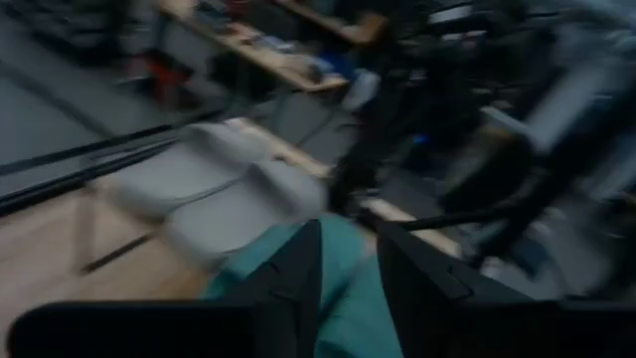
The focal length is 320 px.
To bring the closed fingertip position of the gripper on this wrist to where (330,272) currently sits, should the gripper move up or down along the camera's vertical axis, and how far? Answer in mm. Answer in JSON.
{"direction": "down", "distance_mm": 65}

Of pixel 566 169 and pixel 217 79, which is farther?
pixel 217 79

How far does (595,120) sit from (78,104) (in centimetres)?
273.5

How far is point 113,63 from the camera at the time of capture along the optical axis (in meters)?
2.930

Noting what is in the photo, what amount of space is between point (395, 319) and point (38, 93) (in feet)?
9.258

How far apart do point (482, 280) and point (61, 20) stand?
3470mm

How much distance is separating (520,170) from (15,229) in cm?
210.0

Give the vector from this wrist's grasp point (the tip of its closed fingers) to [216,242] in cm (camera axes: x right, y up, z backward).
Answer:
(-11.2, -4.0, -20.5)

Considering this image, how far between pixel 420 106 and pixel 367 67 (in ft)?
12.793

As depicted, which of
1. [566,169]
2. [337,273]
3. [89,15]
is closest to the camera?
[337,273]

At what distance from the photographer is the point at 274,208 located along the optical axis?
40.3 centimetres

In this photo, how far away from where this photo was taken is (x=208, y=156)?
0.419m

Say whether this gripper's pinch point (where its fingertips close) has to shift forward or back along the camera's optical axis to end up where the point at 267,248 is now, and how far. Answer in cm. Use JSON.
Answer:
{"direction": "forward", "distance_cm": 19.3}

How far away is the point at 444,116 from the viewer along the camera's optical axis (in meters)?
0.479

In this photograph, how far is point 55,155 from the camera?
1.722 meters

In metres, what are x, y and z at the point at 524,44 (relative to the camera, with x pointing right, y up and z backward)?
(0.270, 0.182, -0.421)

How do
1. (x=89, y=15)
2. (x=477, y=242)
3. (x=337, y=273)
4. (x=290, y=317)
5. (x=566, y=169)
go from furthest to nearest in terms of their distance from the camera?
(x=89, y=15)
(x=477, y=242)
(x=566, y=169)
(x=337, y=273)
(x=290, y=317)

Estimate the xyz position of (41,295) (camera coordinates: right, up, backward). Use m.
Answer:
(-0.327, -0.133, -0.373)

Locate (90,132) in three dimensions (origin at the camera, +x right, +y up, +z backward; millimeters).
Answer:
(-1447, 310, -2011)

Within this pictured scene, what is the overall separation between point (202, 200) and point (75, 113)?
7.676 ft

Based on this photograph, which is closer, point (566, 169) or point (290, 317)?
point (290, 317)

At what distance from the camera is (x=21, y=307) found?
1.165ft

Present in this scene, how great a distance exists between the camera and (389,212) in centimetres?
91.2

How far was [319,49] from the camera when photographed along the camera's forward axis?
4.217m

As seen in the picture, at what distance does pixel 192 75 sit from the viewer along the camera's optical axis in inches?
107.25

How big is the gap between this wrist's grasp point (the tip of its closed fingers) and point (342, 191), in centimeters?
67.9

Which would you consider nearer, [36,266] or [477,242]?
[36,266]
